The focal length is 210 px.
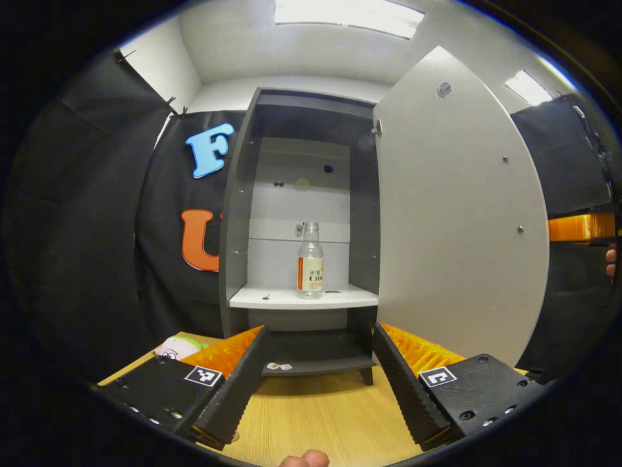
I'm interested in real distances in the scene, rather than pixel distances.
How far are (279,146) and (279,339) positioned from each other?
2.401ft

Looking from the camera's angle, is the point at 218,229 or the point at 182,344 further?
the point at 218,229

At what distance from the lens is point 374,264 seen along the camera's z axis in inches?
19.19

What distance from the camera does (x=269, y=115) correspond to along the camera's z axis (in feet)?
1.67

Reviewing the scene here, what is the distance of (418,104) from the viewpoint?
291 millimetres

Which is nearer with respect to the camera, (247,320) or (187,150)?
(247,320)

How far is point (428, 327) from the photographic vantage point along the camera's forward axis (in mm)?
264

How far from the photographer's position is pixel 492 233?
174 mm

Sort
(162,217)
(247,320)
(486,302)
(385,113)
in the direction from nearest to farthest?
(486,302) → (385,113) → (247,320) → (162,217)

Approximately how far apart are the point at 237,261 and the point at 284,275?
21.7 cm

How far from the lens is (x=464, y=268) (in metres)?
0.21

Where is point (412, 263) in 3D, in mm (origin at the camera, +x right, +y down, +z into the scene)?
(179, 60, 333)

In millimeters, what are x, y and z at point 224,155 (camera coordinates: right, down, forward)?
(-427, -427, 884)

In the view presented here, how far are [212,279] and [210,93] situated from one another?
5.517ft

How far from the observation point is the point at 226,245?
37.7 centimetres

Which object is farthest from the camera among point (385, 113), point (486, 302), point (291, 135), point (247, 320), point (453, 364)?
point (291, 135)

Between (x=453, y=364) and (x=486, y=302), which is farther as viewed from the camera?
(x=486, y=302)

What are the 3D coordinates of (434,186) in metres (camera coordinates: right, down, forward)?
(0.196, -0.087, 0.282)

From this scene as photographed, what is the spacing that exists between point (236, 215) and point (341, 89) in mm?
1679

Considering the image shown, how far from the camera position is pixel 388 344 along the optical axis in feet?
0.35

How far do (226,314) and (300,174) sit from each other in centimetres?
54.6

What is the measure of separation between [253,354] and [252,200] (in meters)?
0.61

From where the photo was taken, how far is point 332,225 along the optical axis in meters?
0.69
